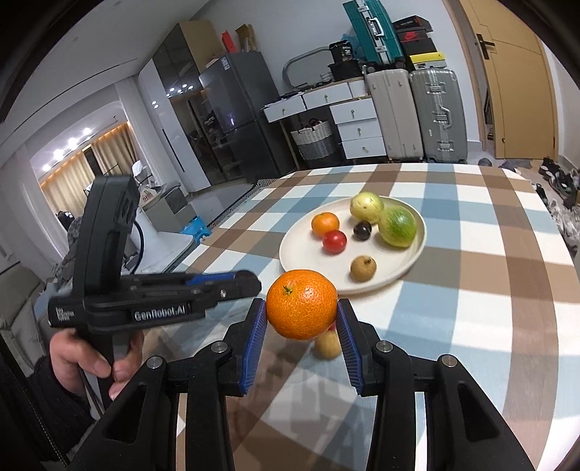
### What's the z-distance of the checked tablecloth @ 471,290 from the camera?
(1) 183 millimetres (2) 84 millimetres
1

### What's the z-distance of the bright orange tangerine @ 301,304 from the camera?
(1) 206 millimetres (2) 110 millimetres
2

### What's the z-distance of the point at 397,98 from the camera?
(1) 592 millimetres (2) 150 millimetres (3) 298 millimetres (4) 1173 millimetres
4

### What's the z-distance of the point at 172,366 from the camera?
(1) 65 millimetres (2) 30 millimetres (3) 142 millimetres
1

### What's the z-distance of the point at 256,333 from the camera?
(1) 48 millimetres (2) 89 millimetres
2

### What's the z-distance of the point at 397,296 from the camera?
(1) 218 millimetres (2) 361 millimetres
1

